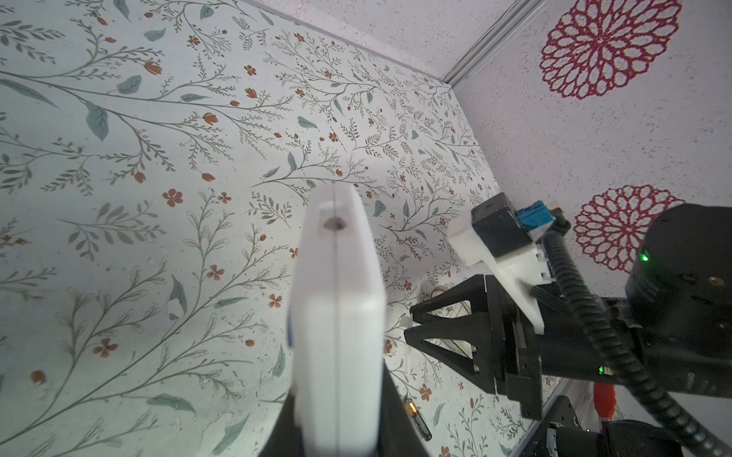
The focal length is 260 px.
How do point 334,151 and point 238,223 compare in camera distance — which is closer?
point 238,223

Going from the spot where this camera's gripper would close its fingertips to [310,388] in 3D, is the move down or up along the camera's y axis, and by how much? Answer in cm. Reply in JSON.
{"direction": "up", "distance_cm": 2.4}

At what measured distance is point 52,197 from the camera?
20.1 cm

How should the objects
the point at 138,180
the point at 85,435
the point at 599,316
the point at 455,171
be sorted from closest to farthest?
1. the point at 599,316
2. the point at 85,435
3. the point at 138,180
4. the point at 455,171

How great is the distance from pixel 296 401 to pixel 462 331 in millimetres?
183

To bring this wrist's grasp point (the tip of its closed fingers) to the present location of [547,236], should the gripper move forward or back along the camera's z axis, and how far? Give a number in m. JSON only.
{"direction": "forward", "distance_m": 0.065}

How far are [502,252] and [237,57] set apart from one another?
1.285 feet

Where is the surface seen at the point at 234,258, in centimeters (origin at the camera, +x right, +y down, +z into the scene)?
(-11.0, 3.0, 25.6)

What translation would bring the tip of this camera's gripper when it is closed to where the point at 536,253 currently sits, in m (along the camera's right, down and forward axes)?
(0.130, -0.034, 0.078)

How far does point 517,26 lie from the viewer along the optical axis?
0.641 meters

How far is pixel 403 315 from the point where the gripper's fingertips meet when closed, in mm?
267

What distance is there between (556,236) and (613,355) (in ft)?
0.214

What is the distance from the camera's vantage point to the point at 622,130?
525 mm

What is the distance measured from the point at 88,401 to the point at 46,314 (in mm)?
64

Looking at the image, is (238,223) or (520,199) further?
(520,199)

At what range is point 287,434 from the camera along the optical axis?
6.5 cm

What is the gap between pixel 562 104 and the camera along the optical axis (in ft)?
1.960

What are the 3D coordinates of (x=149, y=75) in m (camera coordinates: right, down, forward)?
(-0.211, -0.153, 0.279)

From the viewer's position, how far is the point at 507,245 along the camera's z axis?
0.176m

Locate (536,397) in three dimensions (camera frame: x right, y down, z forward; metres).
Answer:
(0.133, 0.111, 0.177)

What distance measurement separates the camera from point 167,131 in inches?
10.50

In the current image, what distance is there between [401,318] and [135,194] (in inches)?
12.44

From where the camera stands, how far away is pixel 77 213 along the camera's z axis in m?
0.205

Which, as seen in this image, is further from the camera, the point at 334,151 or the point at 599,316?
the point at 334,151

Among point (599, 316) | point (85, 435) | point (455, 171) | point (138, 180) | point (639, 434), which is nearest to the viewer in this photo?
point (599, 316)

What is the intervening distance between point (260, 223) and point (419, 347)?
20.2 centimetres

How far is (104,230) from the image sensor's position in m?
0.210
